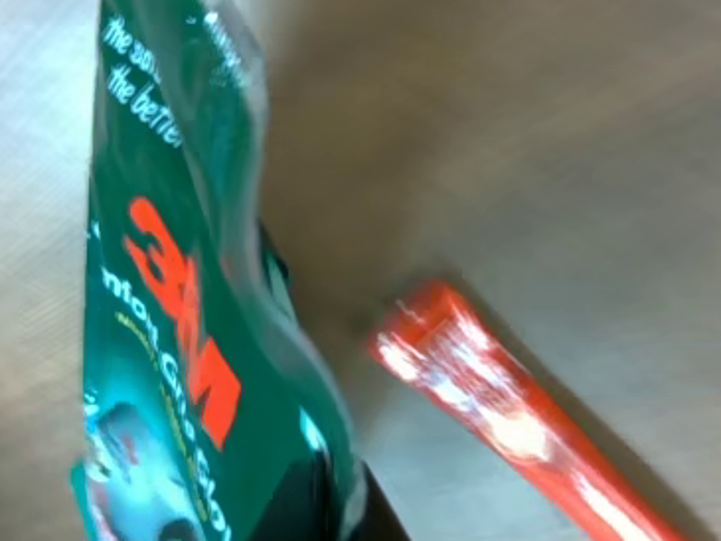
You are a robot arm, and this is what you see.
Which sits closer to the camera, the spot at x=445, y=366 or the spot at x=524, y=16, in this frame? spot at x=524, y=16
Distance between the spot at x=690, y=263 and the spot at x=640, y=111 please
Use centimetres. 4.3
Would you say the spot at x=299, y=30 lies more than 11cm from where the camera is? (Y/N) Y
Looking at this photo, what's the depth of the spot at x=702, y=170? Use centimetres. 16.3
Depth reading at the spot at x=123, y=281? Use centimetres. 18.0
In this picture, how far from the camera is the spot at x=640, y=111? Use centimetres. 16.1
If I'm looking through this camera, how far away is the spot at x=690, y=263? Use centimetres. 17.4
